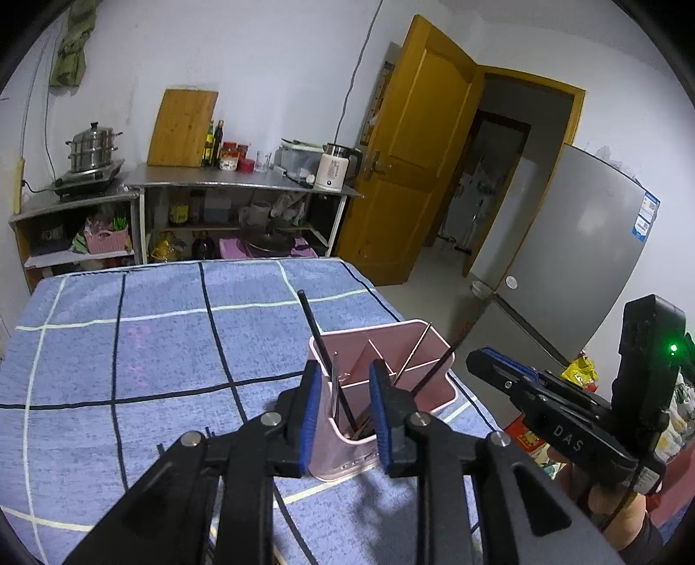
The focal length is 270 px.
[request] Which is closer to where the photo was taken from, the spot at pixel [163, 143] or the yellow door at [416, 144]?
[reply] the spot at pixel [163, 143]
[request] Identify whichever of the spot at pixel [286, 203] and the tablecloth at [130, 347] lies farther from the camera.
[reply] the spot at pixel [286, 203]
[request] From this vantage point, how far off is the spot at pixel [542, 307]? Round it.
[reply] 87 centimeters
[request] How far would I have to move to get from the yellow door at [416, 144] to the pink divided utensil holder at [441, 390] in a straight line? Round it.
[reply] 161 centimeters
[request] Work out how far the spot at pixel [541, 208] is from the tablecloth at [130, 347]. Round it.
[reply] 131 centimeters
